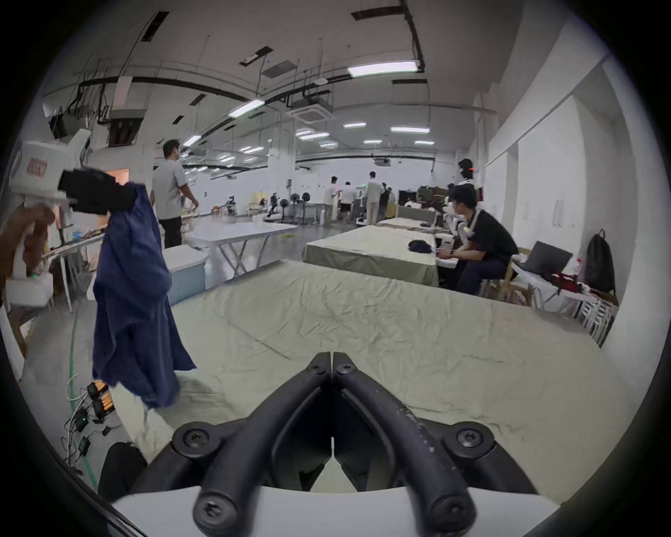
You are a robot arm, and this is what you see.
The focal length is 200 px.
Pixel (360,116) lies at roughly 234.8 in from the camera.
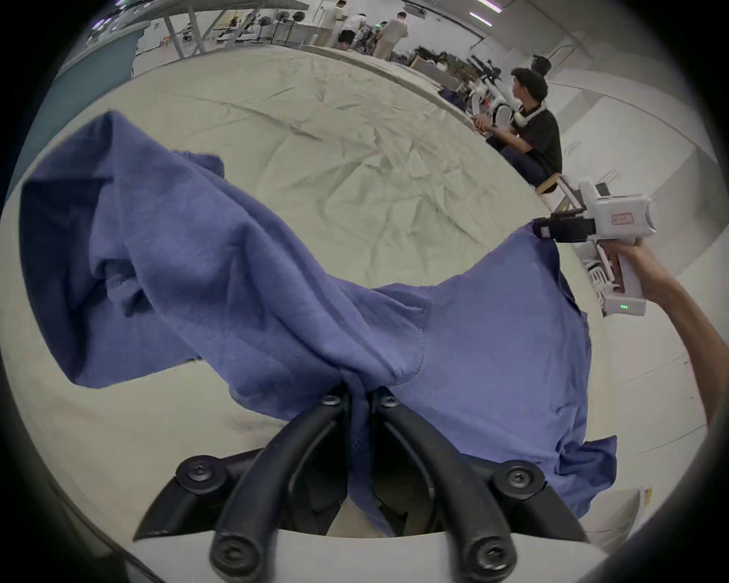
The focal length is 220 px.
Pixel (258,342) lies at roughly 3.7 in from the camera.
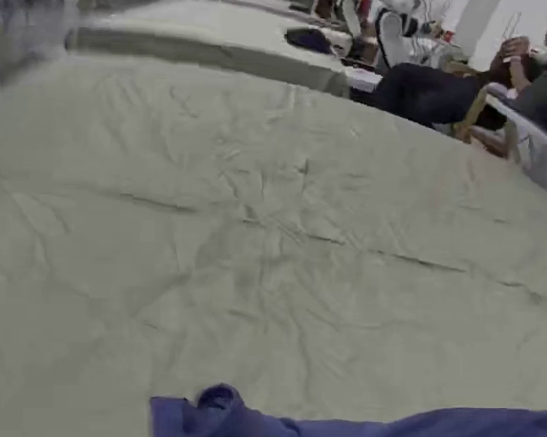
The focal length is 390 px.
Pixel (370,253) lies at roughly 20.3 in from the camera.
